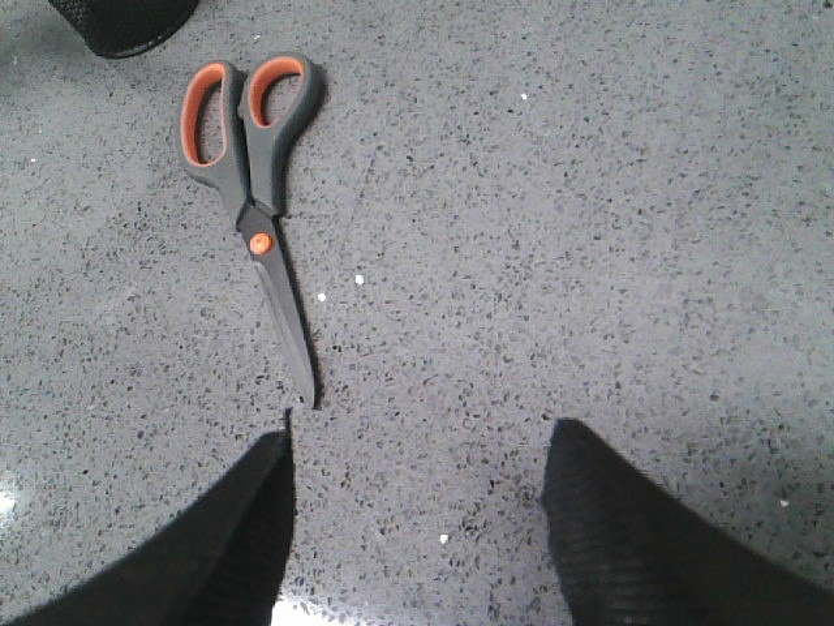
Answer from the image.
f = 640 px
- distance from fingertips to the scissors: 9 in.
